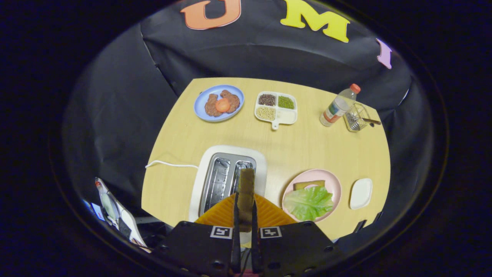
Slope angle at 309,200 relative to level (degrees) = 8
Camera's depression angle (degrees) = 66
